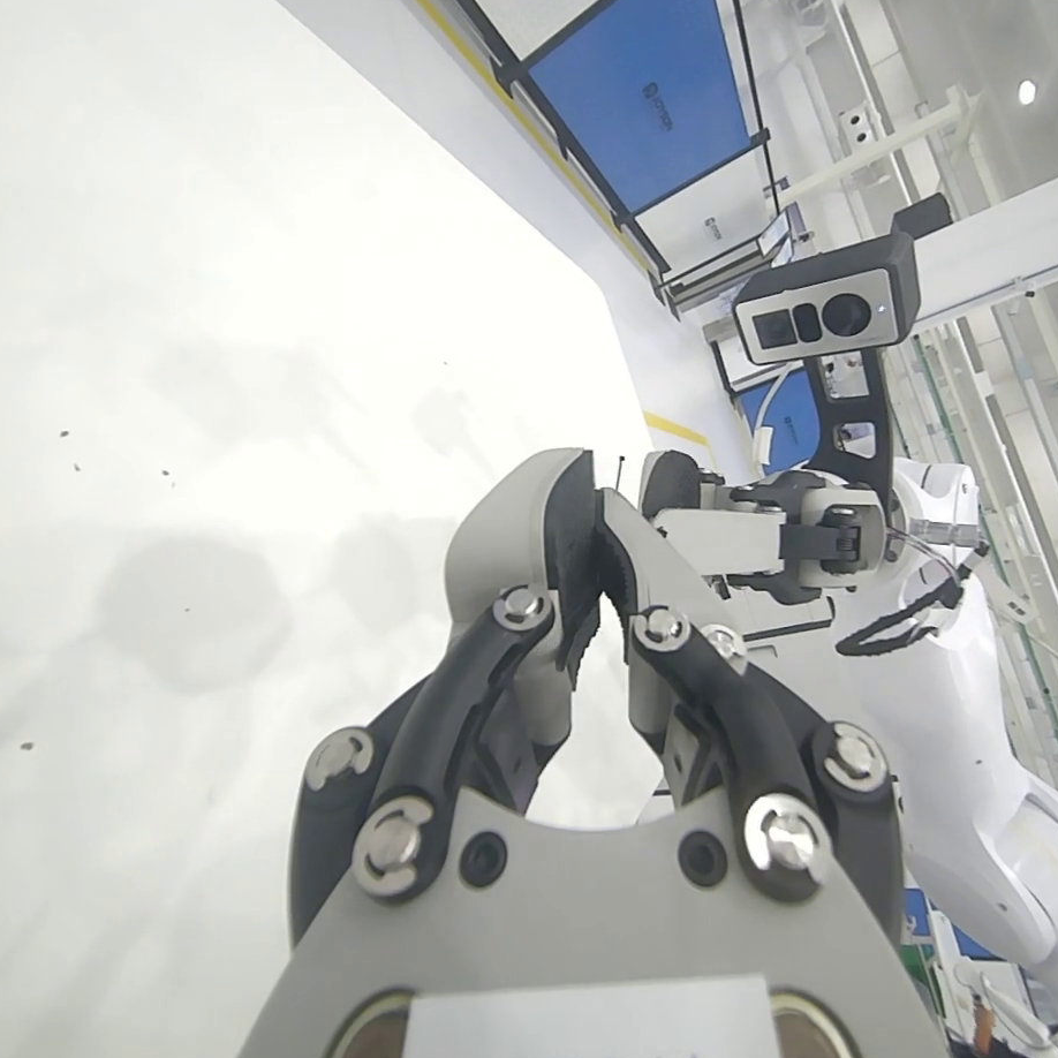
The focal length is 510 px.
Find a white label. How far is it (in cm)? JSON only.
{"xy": [680, 1019], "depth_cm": 5.0}
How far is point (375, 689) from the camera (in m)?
0.237
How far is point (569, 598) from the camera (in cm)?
11.0
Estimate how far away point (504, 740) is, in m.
0.087
